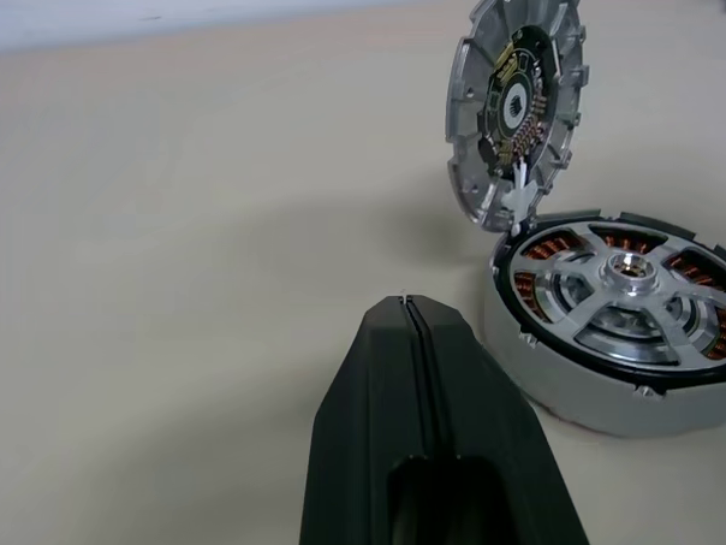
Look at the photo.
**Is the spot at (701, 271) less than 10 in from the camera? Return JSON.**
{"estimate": true}

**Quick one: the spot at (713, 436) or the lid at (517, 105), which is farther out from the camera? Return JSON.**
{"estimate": "lid at (517, 105)"}

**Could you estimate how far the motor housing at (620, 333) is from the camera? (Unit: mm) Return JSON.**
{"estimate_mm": 148}

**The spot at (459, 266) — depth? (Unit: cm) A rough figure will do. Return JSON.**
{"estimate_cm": 22}

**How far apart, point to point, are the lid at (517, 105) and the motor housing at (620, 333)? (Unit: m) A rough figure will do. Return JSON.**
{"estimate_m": 0.09}

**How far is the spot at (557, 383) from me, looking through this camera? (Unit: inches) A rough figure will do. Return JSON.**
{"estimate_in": 6}

